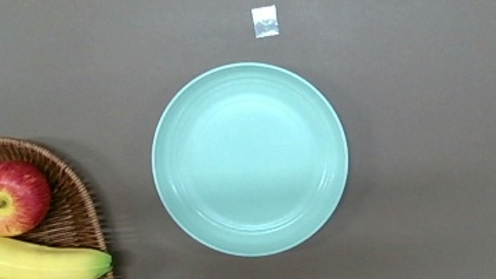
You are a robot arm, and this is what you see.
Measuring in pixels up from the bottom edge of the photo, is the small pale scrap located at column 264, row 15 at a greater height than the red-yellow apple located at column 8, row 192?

yes

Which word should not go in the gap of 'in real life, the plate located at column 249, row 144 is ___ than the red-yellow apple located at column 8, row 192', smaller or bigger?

smaller

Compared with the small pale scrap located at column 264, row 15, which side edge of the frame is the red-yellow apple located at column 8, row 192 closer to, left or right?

left

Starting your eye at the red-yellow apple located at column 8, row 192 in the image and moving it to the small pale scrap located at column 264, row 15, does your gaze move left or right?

right

